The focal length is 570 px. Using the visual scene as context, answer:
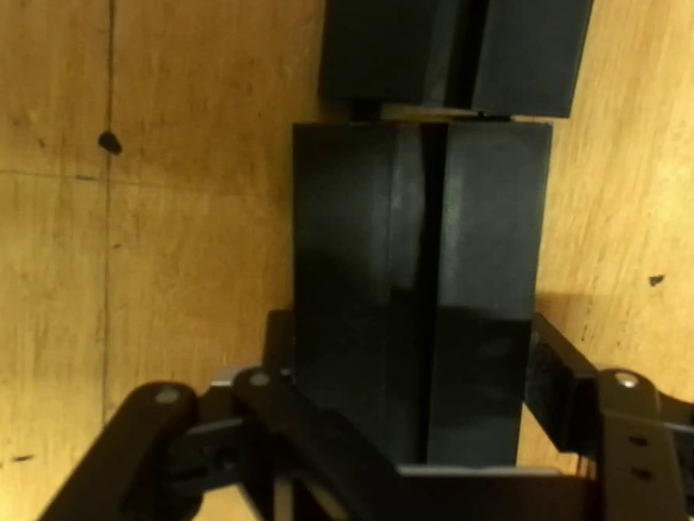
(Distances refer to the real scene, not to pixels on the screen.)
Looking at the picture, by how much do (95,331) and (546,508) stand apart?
0.128m

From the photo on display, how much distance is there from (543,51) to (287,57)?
63mm

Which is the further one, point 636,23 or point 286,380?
point 636,23

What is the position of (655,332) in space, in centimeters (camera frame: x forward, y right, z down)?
(18.5, 9.5, 2.2)

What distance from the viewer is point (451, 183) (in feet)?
0.459

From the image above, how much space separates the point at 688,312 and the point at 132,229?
169 mm

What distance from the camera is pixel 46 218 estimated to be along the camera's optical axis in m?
0.153

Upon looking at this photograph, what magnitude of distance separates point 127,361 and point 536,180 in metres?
0.124

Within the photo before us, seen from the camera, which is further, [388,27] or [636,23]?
[636,23]

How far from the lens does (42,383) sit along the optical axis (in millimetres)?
165

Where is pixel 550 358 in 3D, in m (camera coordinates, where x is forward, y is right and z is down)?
(0.145, 0.050, 0.024)

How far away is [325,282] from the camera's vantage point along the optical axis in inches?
5.62

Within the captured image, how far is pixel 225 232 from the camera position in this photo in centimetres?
16.0

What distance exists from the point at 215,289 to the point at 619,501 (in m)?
0.114

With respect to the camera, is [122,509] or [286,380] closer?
[122,509]

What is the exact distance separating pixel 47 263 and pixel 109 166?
34mm

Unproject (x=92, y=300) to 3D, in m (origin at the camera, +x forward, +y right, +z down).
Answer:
(0.160, -0.074, 0.012)

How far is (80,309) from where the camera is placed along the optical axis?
16.0 centimetres

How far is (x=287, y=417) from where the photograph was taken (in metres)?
0.103

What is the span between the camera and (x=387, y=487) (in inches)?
3.34

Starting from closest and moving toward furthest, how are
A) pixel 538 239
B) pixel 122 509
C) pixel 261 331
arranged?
1. pixel 122 509
2. pixel 538 239
3. pixel 261 331

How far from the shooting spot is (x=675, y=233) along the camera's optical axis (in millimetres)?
177

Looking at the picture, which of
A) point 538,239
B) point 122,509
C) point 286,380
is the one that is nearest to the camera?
point 122,509
